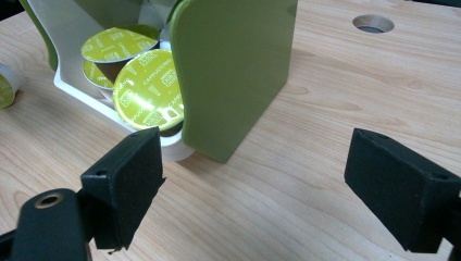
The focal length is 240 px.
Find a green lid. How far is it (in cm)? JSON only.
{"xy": [124, 40], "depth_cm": 15.8}
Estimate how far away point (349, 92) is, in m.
0.233
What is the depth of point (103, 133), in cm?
22.5
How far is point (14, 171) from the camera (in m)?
0.205
